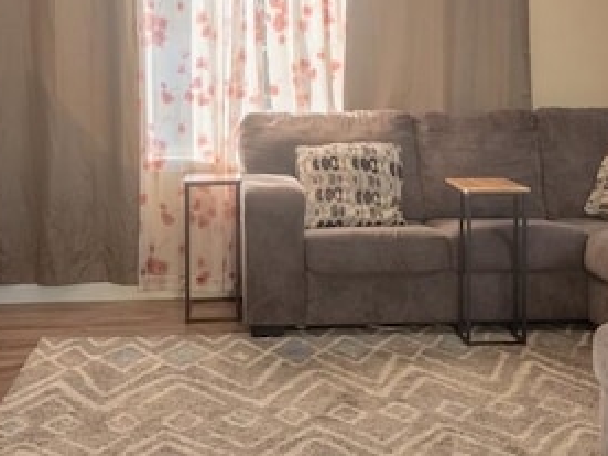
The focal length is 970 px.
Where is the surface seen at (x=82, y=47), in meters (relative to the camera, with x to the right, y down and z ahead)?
(-1.09, -0.89, 4.73)

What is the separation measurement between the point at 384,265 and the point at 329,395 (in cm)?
83

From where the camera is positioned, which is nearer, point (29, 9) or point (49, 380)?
point (49, 380)

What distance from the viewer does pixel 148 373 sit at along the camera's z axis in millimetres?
3729

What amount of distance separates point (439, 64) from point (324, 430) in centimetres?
236

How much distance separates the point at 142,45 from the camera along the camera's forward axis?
4792 millimetres

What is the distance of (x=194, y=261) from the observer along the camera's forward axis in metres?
4.92

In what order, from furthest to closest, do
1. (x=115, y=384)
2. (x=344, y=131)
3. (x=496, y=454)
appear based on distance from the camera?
(x=344, y=131), (x=115, y=384), (x=496, y=454)

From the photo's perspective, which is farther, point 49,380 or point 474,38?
point 474,38

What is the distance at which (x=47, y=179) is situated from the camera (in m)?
4.75

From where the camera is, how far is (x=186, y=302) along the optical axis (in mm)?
4587

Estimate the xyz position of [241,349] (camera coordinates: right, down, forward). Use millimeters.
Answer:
(-257, 491, 4051)

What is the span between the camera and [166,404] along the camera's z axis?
133 inches

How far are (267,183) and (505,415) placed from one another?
146 cm

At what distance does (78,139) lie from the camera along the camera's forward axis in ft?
15.6

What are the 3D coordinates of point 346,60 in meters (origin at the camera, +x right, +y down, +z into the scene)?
(0.22, -0.84, 4.83)

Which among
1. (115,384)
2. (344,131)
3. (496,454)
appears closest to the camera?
(496,454)

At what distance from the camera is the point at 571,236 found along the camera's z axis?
13.9 feet

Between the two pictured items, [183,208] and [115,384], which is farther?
[183,208]

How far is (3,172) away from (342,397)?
2.24 meters

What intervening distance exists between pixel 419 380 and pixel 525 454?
749 mm

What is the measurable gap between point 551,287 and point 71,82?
247 cm

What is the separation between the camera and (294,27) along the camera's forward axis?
190 inches
